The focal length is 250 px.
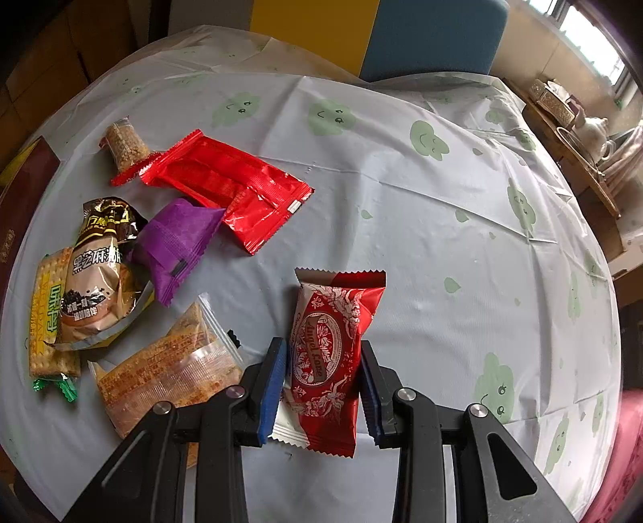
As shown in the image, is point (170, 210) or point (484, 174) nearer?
point (170, 210)

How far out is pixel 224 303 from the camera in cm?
12.8

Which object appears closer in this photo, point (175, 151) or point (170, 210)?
point (170, 210)

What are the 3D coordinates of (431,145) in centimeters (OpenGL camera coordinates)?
(11.0, 13.5, -20.0)

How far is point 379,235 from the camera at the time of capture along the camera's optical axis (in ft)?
0.507

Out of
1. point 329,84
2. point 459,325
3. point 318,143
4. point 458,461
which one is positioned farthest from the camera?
point 329,84

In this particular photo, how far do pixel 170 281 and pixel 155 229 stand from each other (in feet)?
0.097

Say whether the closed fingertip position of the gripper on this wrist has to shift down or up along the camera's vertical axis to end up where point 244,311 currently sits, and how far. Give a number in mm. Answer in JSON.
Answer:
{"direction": "up", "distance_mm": 20}

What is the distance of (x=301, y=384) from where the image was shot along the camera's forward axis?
0.106 meters

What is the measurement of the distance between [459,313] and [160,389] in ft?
0.569

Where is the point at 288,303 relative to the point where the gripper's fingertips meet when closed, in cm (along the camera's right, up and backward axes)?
(-1.8, 2.5, -0.3)

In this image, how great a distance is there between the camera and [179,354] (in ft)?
0.317

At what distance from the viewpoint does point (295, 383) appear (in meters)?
0.108

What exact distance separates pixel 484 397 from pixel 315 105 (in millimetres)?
284

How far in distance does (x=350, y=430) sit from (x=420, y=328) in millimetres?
72

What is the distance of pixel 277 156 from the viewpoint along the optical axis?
169mm

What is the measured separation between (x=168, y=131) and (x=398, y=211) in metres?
0.221

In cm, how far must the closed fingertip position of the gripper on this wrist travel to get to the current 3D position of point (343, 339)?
2.8

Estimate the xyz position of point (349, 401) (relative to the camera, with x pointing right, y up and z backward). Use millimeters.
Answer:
(13, -52, -98)

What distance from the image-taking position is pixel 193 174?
0.140 metres

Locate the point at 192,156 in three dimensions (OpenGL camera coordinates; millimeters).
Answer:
(-92, 90, -146)

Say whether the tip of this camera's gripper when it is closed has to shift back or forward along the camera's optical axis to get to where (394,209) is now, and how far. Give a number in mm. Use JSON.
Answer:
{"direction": "forward", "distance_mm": 35}

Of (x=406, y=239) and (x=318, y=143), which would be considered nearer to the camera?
(x=406, y=239)

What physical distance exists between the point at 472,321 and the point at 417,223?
0.258 feet

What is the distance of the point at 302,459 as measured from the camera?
101 millimetres

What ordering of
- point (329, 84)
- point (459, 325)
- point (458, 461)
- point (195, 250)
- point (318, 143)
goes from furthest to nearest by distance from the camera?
1. point (329, 84)
2. point (318, 143)
3. point (459, 325)
4. point (195, 250)
5. point (458, 461)

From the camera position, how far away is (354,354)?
4.03 inches
